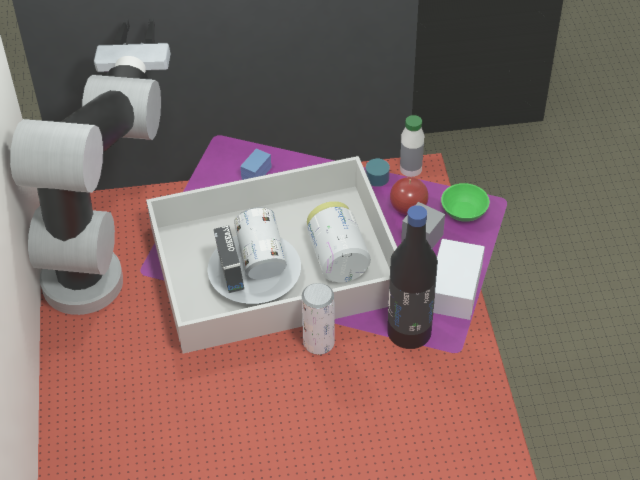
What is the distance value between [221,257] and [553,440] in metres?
1.187

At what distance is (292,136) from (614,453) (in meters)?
1.065

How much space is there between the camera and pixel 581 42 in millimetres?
3892

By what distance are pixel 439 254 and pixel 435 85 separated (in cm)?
141.7

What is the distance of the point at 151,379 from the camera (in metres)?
2.050

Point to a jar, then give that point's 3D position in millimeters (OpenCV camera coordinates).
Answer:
(337,242), at (30, 4, 2126)

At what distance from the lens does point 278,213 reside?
7.518ft

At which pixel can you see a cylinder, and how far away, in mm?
(378, 172), 2321 mm

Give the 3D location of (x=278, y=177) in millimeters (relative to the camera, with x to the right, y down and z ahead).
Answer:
(-76, -115, 2260)

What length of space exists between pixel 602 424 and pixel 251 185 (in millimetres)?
1193

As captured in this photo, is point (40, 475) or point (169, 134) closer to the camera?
point (40, 475)

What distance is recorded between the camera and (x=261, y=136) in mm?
2734

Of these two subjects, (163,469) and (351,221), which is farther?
(351,221)

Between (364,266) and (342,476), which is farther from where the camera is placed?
(364,266)

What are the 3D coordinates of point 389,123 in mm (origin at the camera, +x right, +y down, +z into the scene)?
(156, -262, 2759)

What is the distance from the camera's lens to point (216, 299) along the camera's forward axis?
215.7cm

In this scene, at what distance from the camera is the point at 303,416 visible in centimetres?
199.8

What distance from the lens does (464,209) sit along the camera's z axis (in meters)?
2.290

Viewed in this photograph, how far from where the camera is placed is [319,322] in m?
2.008
